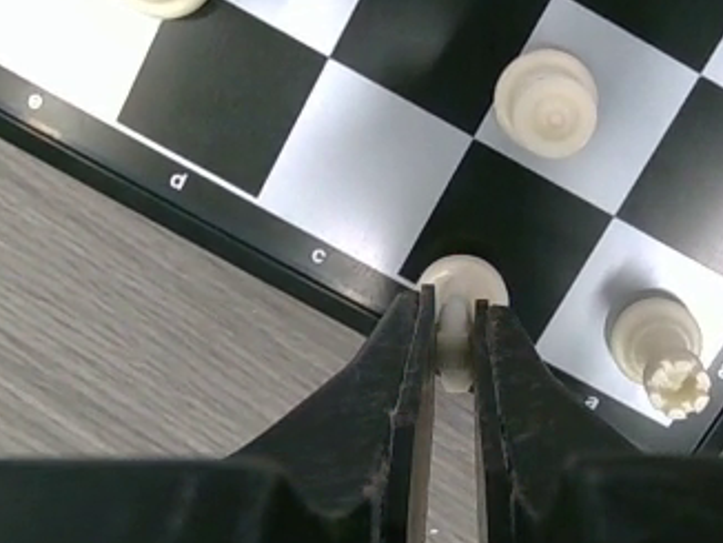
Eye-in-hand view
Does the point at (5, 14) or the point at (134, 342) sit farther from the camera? the point at (134, 342)
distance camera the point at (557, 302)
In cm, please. 17.0 cm
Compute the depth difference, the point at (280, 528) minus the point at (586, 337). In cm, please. -12.9 cm
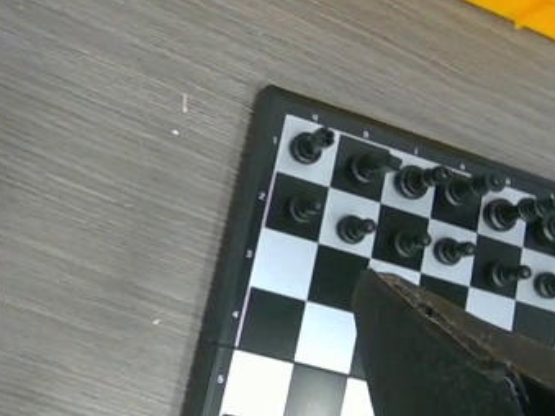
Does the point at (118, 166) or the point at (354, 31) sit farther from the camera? the point at (354, 31)
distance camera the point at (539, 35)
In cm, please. 44.5 cm
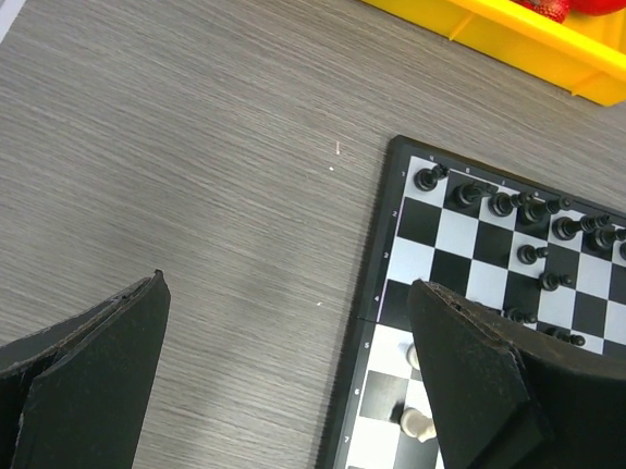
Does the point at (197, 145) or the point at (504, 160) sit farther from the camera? the point at (504, 160)
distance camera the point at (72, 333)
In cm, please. 9.0 cm
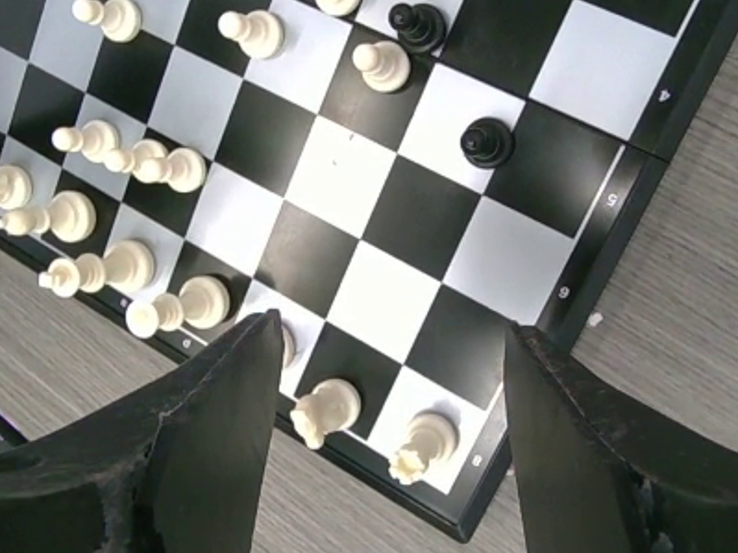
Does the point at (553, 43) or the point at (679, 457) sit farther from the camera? the point at (553, 43)
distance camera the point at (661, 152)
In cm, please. 20.4 cm
